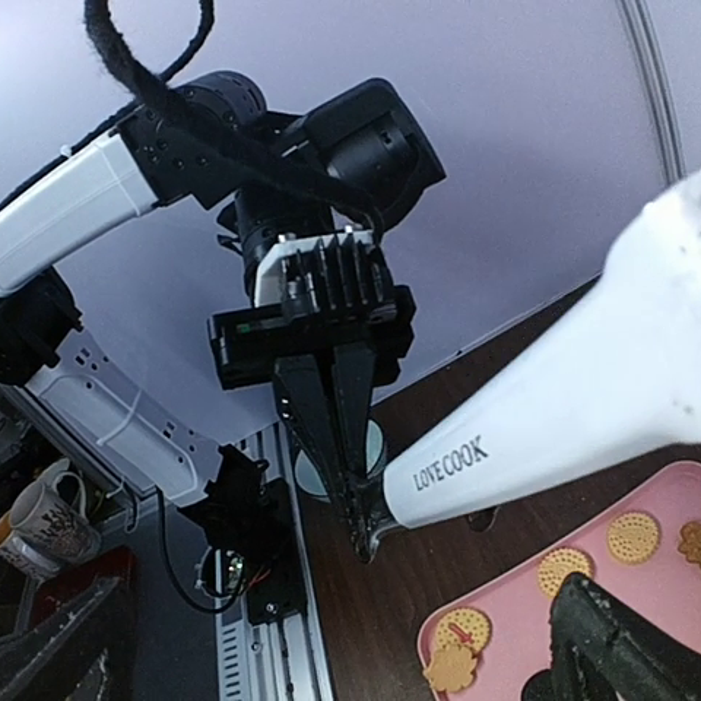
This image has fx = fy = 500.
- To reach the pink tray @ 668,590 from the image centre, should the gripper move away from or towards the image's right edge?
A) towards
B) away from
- A) towards
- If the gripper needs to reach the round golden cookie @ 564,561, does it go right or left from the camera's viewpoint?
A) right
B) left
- A) right
